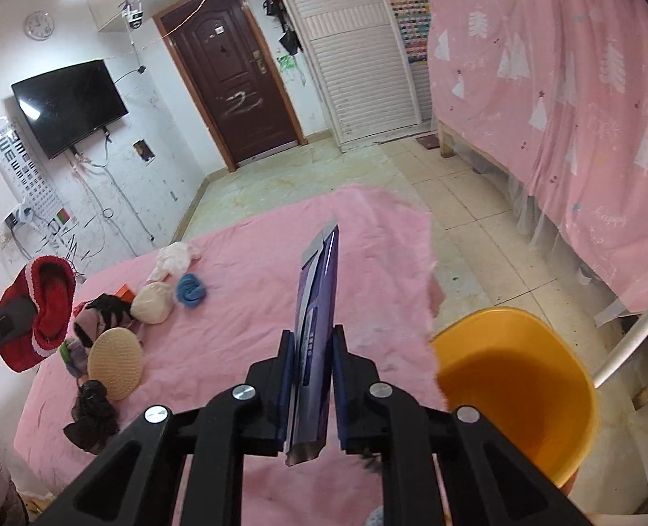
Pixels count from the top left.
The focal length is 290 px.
Could you figure out which of point (345, 399) and point (282, 471) is farther away? Comparing point (282, 471) and point (345, 399), the more distant object is point (282, 471).
how much farther is point (130, 193) compared to point (84, 356) Measured from the camera, point (130, 193) sits behind point (84, 356) by 4.6 feet.
How much distance separates the camera from point (247, 213)? Looking through the camera, point (247, 213) is about 7.0 feet away.
For the log: distance between point (207, 145) and point (458, 202)? In the real scene, point (207, 145) and point (458, 202) are separated by 8.5 feet, point to point.
Depth comparison between point (207, 145) and point (458, 202): which is farther? Seen from the camera, of point (207, 145) and point (458, 202) the further one is point (207, 145).
Point (247, 213) from point (130, 193), distance? In the real scene, point (247, 213) and point (130, 193) are separated by 3.0 feet, point to point.
Report the point-to-point distance between point (84, 356) and point (345, 399). The 3D distance between point (84, 356) and point (345, 399) comes to 1.1 feet.
